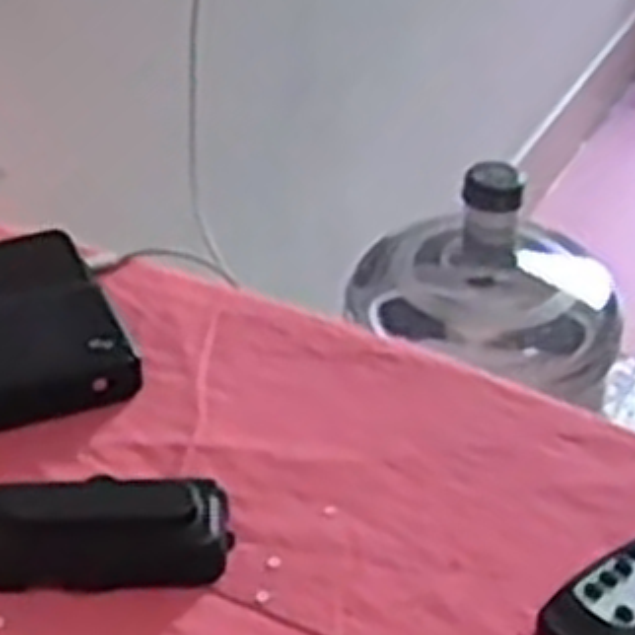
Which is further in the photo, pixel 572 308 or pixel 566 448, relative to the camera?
pixel 572 308

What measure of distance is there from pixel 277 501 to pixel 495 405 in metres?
0.125

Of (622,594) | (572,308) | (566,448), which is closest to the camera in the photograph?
(622,594)

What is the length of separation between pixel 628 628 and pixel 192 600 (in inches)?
6.93

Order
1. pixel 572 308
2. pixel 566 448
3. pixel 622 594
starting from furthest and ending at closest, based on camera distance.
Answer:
pixel 572 308
pixel 566 448
pixel 622 594

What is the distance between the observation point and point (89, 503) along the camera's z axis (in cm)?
63.5

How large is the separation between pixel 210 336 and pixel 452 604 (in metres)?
0.209

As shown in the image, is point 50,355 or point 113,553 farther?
point 50,355

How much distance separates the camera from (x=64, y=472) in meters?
0.677

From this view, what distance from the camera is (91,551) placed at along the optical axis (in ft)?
2.045

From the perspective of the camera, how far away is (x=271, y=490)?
675 millimetres

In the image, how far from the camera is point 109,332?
2.385 ft

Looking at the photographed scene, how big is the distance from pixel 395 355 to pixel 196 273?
0.433 ft

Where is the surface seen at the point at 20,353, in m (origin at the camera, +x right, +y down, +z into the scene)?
(-0.147, 0.018, 0.731)

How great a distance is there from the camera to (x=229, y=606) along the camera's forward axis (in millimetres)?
618

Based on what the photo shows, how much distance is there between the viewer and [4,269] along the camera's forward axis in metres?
0.786

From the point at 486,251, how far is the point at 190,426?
0.831 meters

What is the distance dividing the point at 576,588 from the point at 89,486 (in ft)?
0.690

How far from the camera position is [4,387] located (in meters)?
0.714

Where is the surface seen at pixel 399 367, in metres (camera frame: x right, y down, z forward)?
(0.041, 0.025, 0.751)

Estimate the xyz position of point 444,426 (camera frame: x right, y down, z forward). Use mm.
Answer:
(60, 52, 712)

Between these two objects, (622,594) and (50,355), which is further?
(50,355)

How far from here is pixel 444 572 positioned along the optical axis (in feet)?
2.063
